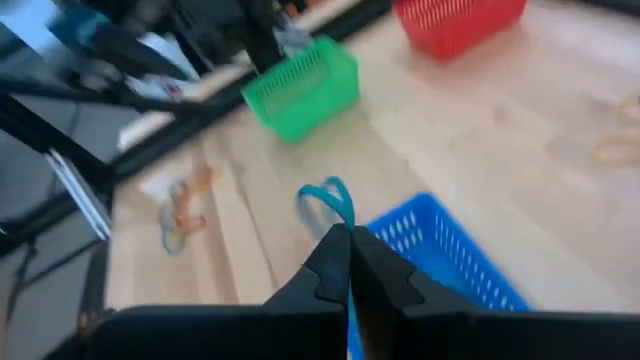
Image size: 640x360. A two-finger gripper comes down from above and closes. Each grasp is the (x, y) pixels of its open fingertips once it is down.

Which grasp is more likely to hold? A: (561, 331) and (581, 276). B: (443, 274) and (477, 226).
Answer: B

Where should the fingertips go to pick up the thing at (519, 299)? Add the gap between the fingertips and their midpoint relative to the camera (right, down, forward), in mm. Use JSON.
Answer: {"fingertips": [[444, 265], [470, 225]], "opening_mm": 41, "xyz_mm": [110, 52, 260]}

